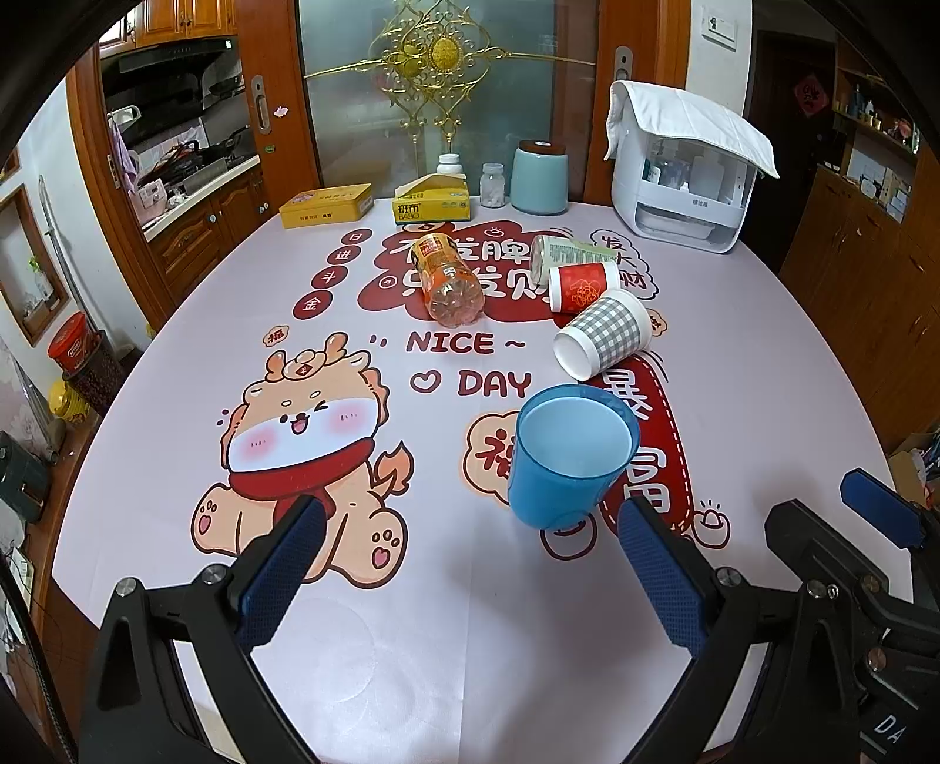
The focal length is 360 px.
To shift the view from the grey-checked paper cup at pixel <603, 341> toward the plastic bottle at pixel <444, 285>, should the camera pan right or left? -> left
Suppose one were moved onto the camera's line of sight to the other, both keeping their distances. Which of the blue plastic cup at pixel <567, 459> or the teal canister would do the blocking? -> the blue plastic cup
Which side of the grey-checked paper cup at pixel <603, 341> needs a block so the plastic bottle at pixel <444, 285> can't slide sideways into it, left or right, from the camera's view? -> left
